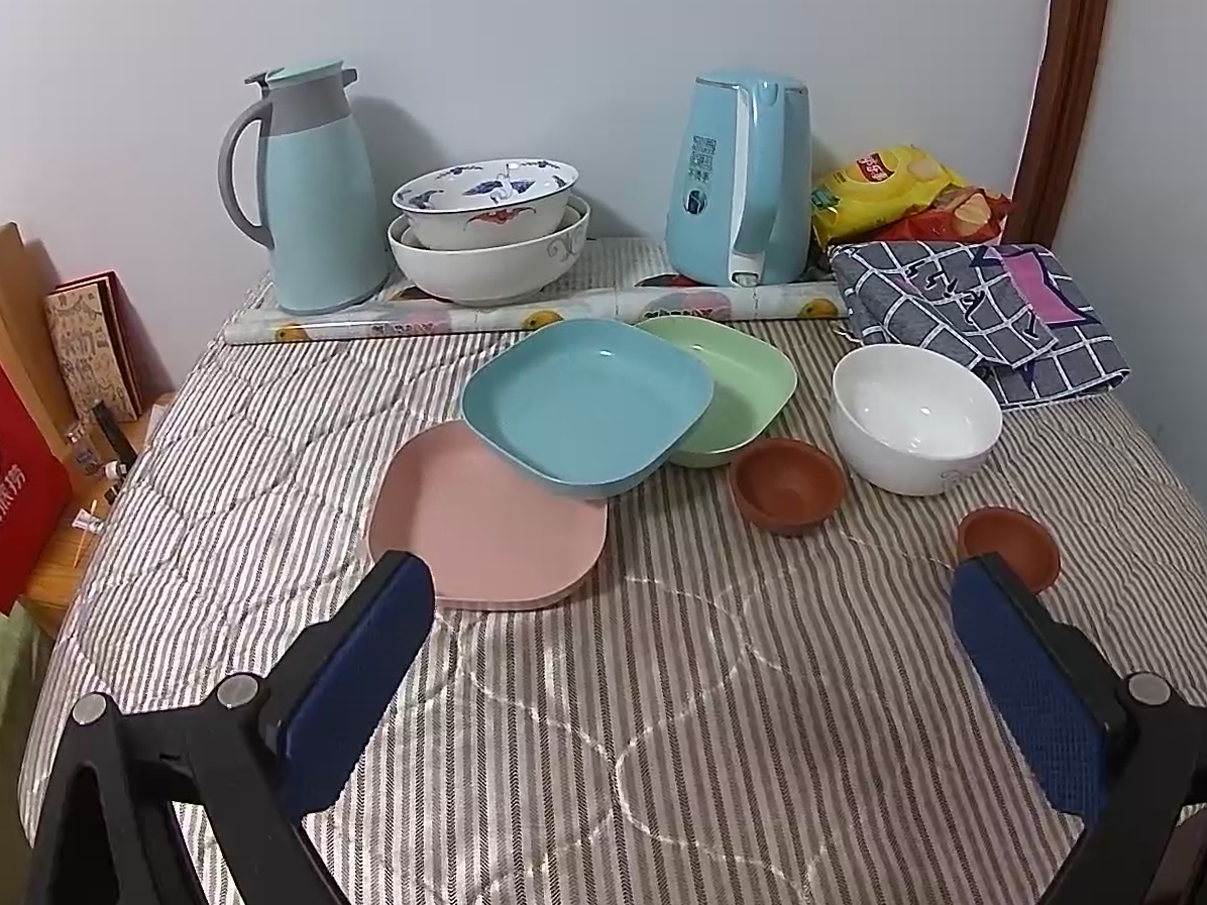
Measured point to point, the green plate near (752, 373) and the striped cover near (741, 765) are 0.296 m apart.
The electric kettle near (741, 191) has a width of 0.129 m.
Depth-wise, of the green plate and the striped cover near (741, 765), the nearer is the striped cover.
